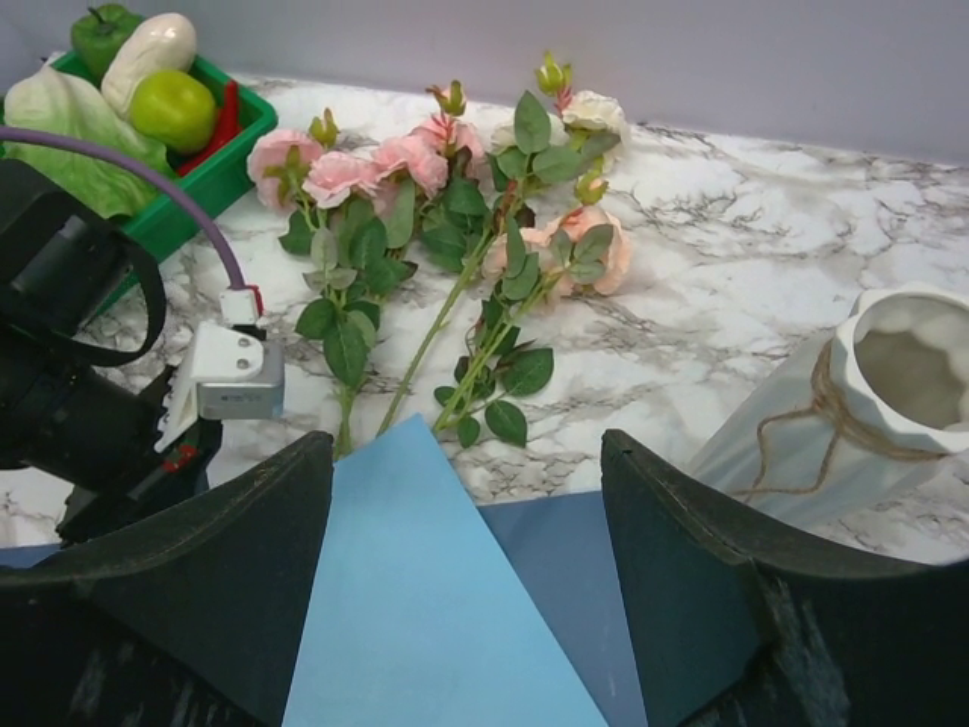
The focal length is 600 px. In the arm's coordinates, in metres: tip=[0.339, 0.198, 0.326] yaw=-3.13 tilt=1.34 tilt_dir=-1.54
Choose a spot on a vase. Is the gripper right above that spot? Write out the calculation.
Vase: pixel (856, 420)
Where the gripper would land: (515, 587)
Error right in the image ~ 0.145 m
Error up in the image ~ 0.035 m
Image right, in the arm's axes = (cos(yaw), sin(yaw)) = (cos(-3.13), sin(-3.13)) = (-1.000, -0.012)
Image up, in the arm's axes = (-sin(yaw), cos(yaw)) = (0.012, -1.000)
Move = error right * image right + error up * image up = 0.145 * (-1.000, -0.012) + 0.035 * (0.012, -1.000) = (-0.145, -0.037) m
New position = tip + move = (0.339, 0.198) + (-0.145, -0.037) = (0.194, 0.161) m
Length of the move = sqrt((-0.145)**2 + (-0.037)**2) = 0.150 m
Lined up (within 0.02 m)? 0.150 >= 0.02, so no
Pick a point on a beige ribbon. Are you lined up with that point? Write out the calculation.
Beige ribbon: pixel (828, 405)
Where the gripper would land: (515, 587)
Error right in the image ~ 0.141 m
Error up in the image ~ 0.044 m
Image right, in the arm's axes = (cos(yaw), sin(yaw)) = (cos(-3.13), sin(-3.13)) = (-1.000, -0.012)
Image up, in the arm's axes = (-sin(yaw), cos(yaw)) = (0.012, -1.000)
Move = error right * image right + error up * image up = 0.141 * (-1.000, -0.012) + 0.044 * (0.012, -1.000) = (-0.140, -0.046) m
New position = tip + move = (0.339, 0.198) + (-0.140, -0.046) = (0.199, 0.152) m
Length of the move = sqrt((-0.140)**2 + (-0.046)**2) = 0.147 m
Lined up (within 0.02 m)? 0.147 >= 0.02, so no
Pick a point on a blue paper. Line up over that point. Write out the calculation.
Blue paper: pixel (426, 635)
Where the gripper would land: (515, 587)
Error right in the image ~ -0.063 m
Error up in the image ~ -0.031 m
Image right, in the arm's axes = (cos(yaw), sin(yaw)) = (cos(-3.13), sin(-3.13)) = (-1.000, -0.012)
Image up, in the arm's axes = (-sin(yaw), cos(yaw)) = (0.012, -1.000)
Move = error right * image right + error up * image up = -0.063 * (-1.000, -0.012) + (-0.031) * (0.012, -1.000) = (0.063, 0.032) m
New position = tip + move = (0.339, 0.198) + (0.063, 0.032) = (0.402, 0.230) m
Length of the move = sqrt(0.063**2 + 0.032**2) = 0.071 m
Lined up before the move (within 0.02 m)? 0.071 >= 0.02, so no
